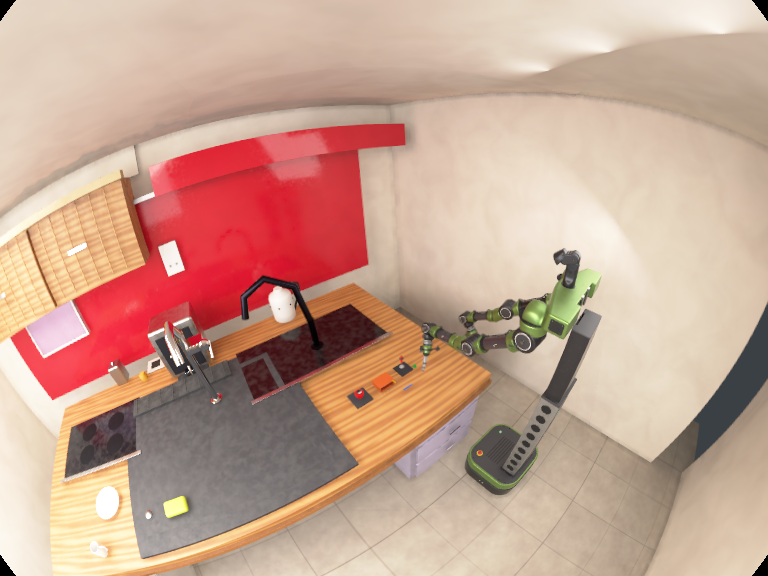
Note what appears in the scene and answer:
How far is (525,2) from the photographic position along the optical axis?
0.377 m

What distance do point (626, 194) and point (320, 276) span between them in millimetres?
2812

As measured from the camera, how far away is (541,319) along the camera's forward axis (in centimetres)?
95.2

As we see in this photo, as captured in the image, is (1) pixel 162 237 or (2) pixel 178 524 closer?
(2) pixel 178 524

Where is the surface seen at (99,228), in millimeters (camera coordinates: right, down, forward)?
(-1995, -417, 1220)

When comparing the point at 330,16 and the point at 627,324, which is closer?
the point at 330,16

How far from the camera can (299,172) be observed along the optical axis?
7.648 feet

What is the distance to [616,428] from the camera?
5.729ft

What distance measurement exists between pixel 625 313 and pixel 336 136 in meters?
2.709

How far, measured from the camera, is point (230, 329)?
2.591 metres

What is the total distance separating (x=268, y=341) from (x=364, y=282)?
5.296 ft

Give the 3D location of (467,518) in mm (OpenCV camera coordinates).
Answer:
(622, 1716, 1540)

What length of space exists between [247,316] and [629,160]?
2684 mm

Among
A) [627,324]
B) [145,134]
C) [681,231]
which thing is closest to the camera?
[681,231]

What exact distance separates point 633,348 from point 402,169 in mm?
2877

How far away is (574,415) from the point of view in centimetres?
214.4

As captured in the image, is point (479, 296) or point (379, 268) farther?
point (379, 268)

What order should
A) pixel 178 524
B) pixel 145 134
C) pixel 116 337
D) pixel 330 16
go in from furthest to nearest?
pixel 116 337, pixel 145 134, pixel 178 524, pixel 330 16

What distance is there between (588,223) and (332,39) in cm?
191.8

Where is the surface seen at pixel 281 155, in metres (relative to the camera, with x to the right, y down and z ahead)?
(-0.798, -1.032, 1.929)

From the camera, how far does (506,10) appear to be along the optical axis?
445 mm

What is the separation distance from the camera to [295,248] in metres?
2.603

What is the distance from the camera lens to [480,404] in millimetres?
2488
